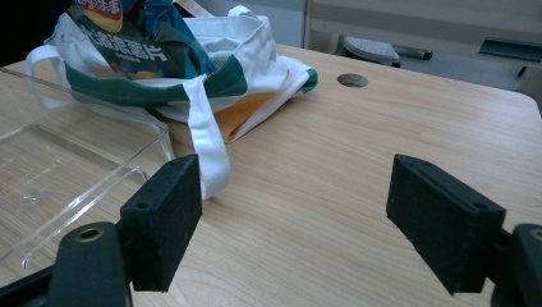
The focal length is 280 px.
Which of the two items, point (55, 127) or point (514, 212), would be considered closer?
point (514, 212)

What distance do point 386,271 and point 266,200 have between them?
0.115 metres

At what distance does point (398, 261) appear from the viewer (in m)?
0.215

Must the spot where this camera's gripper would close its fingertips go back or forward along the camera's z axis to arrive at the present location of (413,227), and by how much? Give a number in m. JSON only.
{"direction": "back", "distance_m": 0.024}

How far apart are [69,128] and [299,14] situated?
52.23 inches

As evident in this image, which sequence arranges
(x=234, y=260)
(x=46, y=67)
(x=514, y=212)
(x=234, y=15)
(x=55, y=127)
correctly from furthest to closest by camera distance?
(x=46, y=67) > (x=234, y=15) > (x=55, y=127) > (x=514, y=212) > (x=234, y=260)

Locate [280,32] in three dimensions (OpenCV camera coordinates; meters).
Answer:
(0.055, -0.662, 1.522)

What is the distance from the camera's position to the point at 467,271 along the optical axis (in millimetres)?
70

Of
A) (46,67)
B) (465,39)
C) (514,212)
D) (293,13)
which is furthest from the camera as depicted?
(293,13)

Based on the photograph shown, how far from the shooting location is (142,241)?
0.222ft

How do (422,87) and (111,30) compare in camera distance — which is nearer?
(111,30)

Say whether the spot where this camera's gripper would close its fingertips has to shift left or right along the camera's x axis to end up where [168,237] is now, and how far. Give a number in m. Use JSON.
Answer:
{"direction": "left", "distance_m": 0.036}

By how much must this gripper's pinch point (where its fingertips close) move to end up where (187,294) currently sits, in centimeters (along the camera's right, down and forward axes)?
(-6.8, 9.4, 8.4)

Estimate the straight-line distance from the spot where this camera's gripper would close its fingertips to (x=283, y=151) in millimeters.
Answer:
203

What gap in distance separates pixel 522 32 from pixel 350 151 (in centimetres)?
123.7

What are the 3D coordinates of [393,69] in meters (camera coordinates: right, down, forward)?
(0.211, -0.144, 0.477)

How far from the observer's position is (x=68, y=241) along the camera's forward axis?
0.061 m

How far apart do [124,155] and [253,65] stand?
17.4 centimetres

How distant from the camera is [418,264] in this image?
0.703 ft

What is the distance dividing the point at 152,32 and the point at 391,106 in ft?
1.019

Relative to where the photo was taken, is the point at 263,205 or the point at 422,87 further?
the point at 422,87

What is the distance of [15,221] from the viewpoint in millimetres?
242

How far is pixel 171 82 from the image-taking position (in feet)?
0.973

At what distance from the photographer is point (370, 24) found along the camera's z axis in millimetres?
1322

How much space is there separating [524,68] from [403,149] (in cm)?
208.8

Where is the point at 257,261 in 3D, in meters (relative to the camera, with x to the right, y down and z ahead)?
(-0.010, 0.084, 0.216)

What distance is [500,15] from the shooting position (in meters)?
1.064
